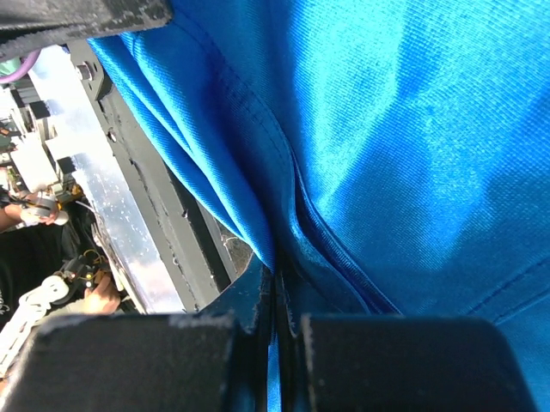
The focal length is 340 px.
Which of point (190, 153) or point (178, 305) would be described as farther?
point (178, 305)

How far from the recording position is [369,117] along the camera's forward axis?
76 millimetres

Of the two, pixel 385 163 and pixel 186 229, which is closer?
pixel 385 163

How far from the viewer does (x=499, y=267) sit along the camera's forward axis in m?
0.072

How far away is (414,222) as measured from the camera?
81 mm

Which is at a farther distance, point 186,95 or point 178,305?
point 178,305

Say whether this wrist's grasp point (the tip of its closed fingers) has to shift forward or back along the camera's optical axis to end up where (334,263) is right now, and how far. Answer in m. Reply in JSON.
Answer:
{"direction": "back", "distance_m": 0.050}

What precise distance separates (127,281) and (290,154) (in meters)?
0.644

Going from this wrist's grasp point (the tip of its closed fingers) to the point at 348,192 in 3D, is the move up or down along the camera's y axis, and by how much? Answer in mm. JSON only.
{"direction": "up", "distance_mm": 24}

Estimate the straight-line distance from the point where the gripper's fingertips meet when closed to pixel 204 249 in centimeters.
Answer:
10.6

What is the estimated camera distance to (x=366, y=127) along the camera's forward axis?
0.077 meters

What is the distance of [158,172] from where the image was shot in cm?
24.4

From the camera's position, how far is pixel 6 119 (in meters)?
1.992

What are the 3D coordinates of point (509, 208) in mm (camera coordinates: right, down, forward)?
(46, 0, 66)

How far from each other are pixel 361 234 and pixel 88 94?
0.292 m

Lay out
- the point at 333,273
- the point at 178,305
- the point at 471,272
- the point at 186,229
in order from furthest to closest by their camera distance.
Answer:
the point at 178,305 > the point at 186,229 > the point at 333,273 > the point at 471,272

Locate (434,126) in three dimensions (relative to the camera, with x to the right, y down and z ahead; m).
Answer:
(0.032, -0.017, 0.069)

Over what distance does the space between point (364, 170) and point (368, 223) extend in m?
0.015

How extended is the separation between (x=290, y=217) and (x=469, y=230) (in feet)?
0.157

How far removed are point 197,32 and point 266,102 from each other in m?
0.025

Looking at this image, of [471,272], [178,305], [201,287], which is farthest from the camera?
[178,305]

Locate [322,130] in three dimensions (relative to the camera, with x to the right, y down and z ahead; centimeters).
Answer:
(1.1, -2.0, 8.6)

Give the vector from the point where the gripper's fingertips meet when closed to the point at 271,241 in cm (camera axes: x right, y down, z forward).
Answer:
(-0.1, -0.9, -3.8)

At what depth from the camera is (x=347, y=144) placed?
0.083 metres

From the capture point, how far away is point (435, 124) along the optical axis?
0.069 metres

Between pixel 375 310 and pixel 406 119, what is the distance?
0.182 feet

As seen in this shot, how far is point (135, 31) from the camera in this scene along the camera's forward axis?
0.076m
